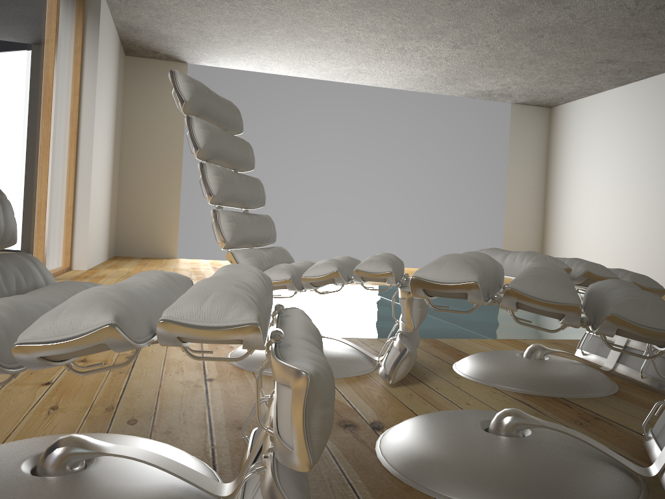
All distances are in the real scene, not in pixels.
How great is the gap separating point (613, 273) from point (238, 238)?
119 centimetres

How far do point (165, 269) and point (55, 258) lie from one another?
118 centimetres

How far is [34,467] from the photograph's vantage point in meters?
0.95

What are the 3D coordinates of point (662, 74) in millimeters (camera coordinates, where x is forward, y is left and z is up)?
(6523, -3742, 1788)

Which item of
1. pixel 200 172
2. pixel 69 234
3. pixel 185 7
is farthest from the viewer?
pixel 185 7

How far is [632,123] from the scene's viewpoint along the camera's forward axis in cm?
692

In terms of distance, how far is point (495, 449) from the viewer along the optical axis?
1131 millimetres

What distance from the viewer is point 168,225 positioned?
7183mm

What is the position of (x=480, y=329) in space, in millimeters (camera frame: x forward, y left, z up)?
(2991, -768, -503)

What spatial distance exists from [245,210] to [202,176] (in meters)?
0.42

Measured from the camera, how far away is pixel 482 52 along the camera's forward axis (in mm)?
6158

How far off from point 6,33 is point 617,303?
10.5ft

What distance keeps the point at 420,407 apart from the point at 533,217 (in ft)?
24.4

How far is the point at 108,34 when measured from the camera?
550cm

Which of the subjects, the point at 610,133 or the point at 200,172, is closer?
the point at 200,172

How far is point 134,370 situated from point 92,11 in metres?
4.20

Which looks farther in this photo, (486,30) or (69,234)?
(486,30)

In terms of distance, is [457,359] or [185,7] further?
[185,7]

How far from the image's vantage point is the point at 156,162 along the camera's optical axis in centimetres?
713

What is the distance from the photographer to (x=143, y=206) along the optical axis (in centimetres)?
710

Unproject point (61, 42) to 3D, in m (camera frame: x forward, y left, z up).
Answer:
(4.24, 2.00, 1.40)

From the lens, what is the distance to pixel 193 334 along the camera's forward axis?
27.1 inches

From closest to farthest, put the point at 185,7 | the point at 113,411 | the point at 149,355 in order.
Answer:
the point at 113,411
the point at 149,355
the point at 185,7
